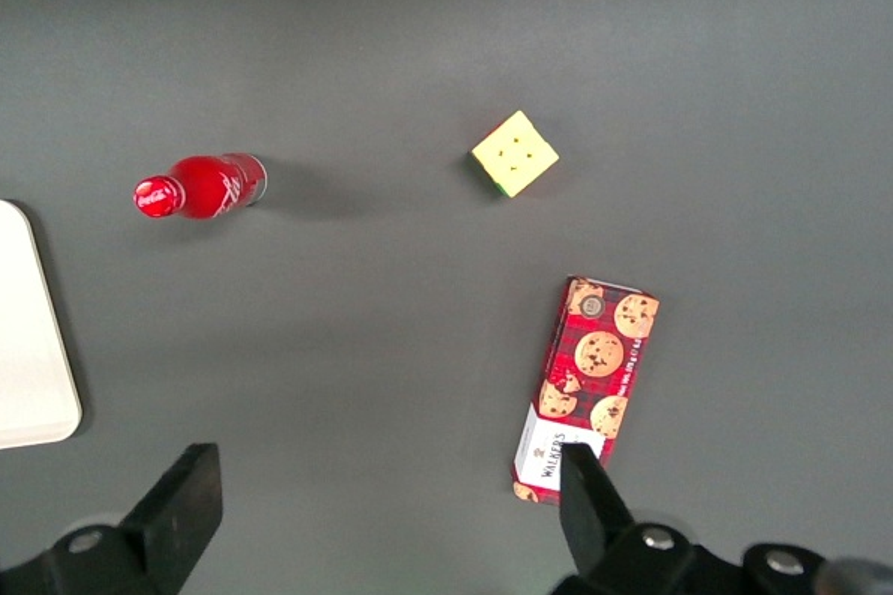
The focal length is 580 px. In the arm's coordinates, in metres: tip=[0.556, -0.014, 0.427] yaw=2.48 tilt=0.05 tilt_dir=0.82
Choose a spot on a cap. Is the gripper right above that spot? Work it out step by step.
Cap: pixel (159, 195)
Spot straight below the gripper: (414, 232)
Error right in the image ≈ -0.171 m
Error up in the image ≈ 0.054 m
Image right, in the arm's axes = (cos(yaw), sin(yaw)) = (cos(2.48), sin(2.48)) = (-0.789, 0.614)
Image up, in the arm's axes = (-sin(yaw), cos(yaw)) = (-0.614, -0.789)
Move = error right × image right + error up × image up = -0.171 × (-0.789, 0.614) + 0.054 × (-0.614, -0.789) = (0.102, -0.148) m
Goal = tip + move = (0.556, -0.014) + (0.102, -0.148) = (0.658, -0.162) m
Length of the move = √(0.102² + (-0.148)²) = 0.180 m
Lined up (within 0.02 m)? 0.180 ≥ 0.02, so no
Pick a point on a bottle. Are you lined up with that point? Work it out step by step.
Bottle: pixel (206, 186)
Spot straight below the gripper: (414, 232)
Error right in the image ≈ -0.154 m
Error up in the image ≈ 0.058 m
Image right, in the arm's axes = (cos(yaw), sin(yaw)) = (cos(2.48), sin(2.48)) = (-0.789, 0.614)
Image up, in the arm's axes = (-sin(yaw), cos(yaw)) = (-0.614, -0.789)
Move = error right × image right + error up × image up = -0.154 × (-0.789, 0.614) + 0.058 × (-0.614, -0.789) = (0.086, -0.140) m
Goal = tip + move = (0.556, -0.014) + (0.086, -0.140) = (0.642, -0.154) m
Length of the move = √(0.086² + (-0.140)²) = 0.164 m
Lined up (within 0.02 m)? 0.164 ≥ 0.02, so no
